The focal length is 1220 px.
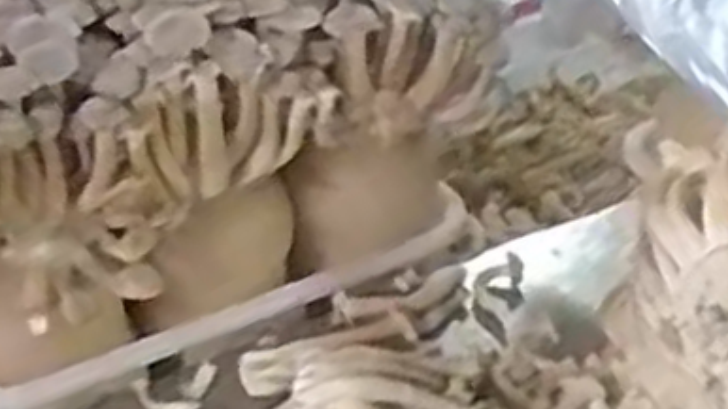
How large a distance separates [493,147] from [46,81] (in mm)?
763

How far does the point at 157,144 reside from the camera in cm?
82.2

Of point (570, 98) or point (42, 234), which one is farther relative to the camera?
point (570, 98)

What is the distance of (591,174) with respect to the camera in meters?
1.433

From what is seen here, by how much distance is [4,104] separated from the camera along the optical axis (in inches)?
29.65

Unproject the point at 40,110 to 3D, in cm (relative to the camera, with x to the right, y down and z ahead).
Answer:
(-20.0, -5.8, 77.5)

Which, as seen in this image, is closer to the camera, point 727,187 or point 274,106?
point 727,187

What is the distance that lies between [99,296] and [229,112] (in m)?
0.155

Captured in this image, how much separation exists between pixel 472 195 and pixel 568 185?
111mm

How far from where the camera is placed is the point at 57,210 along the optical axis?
832 millimetres

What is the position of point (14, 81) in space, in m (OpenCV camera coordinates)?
(-0.209, -0.073, 0.752)

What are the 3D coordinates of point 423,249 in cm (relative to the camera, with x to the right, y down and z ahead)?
(5.0, 3.8, 101.2)

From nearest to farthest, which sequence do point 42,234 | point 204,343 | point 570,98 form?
point 42,234
point 204,343
point 570,98

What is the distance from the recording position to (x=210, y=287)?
97.7 centimetres

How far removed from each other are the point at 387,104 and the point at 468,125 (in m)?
0.122

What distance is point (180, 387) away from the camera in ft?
3.063

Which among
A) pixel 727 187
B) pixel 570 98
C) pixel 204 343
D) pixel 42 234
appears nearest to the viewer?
pixel 727 187

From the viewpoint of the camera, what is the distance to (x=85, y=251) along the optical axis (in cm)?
84.9

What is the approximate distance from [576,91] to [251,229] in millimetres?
695

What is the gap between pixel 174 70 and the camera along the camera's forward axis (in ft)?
2.652

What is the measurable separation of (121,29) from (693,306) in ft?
1.381

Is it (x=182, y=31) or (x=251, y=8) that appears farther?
(x=251, y=8)

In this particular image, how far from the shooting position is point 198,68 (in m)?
0.812
